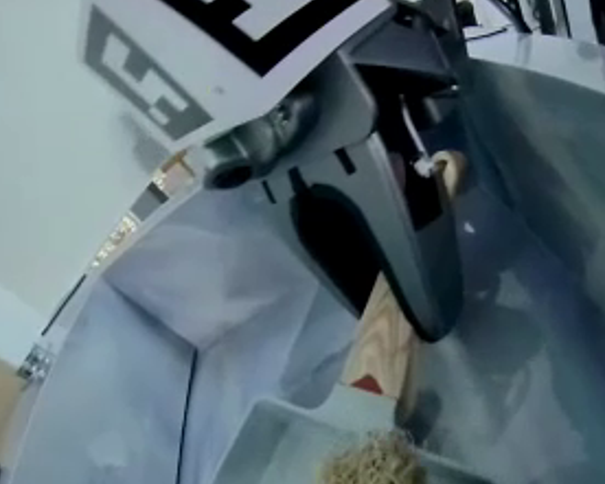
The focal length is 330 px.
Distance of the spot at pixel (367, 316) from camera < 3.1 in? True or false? false
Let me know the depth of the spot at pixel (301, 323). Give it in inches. 10.9 in
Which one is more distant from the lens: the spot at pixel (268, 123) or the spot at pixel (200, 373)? the spot at pixel (200, 373)
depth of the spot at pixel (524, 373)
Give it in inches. 5.3 in
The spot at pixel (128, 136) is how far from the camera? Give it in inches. 48.2 in
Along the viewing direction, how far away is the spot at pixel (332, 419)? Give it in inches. 5.7 in
